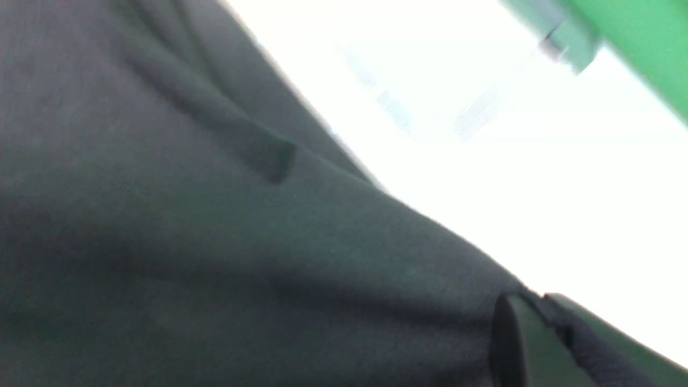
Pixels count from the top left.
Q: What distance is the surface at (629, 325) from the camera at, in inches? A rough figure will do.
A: 7
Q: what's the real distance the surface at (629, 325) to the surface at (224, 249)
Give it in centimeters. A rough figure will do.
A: 15
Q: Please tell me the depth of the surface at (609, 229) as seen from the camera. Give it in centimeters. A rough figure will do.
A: 19
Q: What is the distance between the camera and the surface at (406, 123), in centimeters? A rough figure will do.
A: 19
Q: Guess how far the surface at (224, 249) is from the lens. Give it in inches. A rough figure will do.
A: 6
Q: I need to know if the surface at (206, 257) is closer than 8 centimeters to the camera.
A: No.
